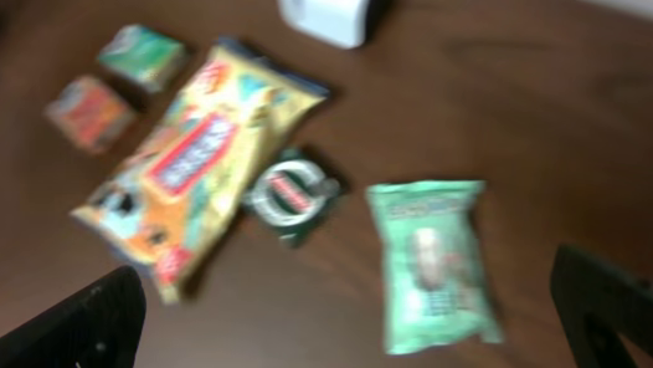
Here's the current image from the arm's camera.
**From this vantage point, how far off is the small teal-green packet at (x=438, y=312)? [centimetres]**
27.7

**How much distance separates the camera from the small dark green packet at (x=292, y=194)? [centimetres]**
33.4

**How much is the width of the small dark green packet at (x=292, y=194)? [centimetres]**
6.4

